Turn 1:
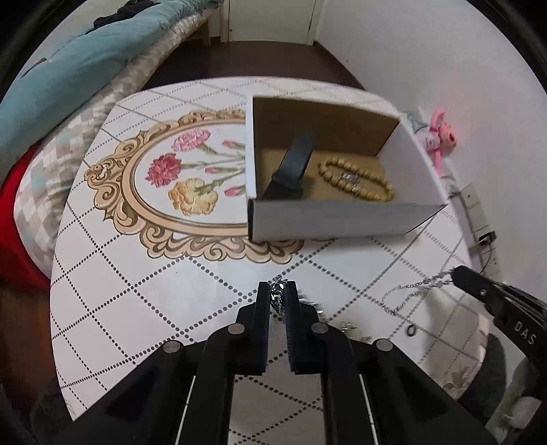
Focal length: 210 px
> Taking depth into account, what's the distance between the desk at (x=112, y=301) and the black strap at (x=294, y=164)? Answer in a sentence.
The distance of the desk at (x=112, y=301) from the black strap at (x=294, y=164) is about 20.7 centimetres.
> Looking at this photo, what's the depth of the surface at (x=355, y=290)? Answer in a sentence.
The distance from the camera to the surface at (x=355, y=290) is 18.0 centimetres.
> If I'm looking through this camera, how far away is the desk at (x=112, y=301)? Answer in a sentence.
From the viewpoint of this photo, the desk at (x=112, y=301) is 14.7 centimetres away.
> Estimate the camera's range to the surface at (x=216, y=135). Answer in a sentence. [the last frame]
The picture puts the surface at (x=216, y=135) at a depth of 23.4 centimetres.
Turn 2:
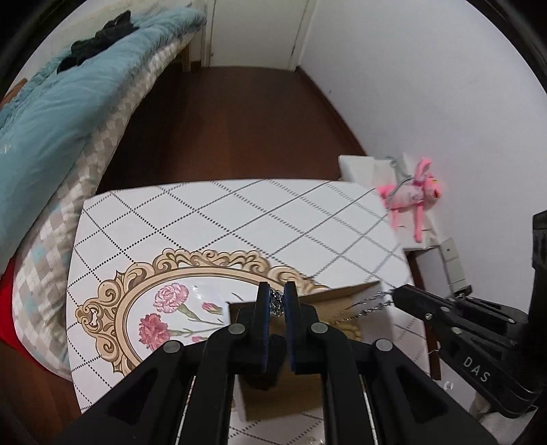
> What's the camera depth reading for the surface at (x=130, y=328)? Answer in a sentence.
Judging by eye, the surface at (x=130, y=328) is 19.9 centimetres from the camera.
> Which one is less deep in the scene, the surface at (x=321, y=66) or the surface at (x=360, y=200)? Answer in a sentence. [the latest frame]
Looking at the surface at (x=321, y=66) and the surface at (x=360, y=200), the camera sits closer to the surface at (x=360, y=200).
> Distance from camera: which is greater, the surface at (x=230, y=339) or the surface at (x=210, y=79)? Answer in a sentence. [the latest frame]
In terms of distance to the camera, between the surface at (x=230, y=339) and the surface at (x=210, y=79) the larger belongs to the surface at (x=210, y=79).
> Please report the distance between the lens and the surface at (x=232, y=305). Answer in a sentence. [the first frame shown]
Relative to the camera, the surface at (x=232, y=305) sits at a depth of 16.4 centimetres.
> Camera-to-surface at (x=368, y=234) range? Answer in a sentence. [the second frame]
The surface at (x=368, y=234) has a depth from the camera of 33.4 centimetres.
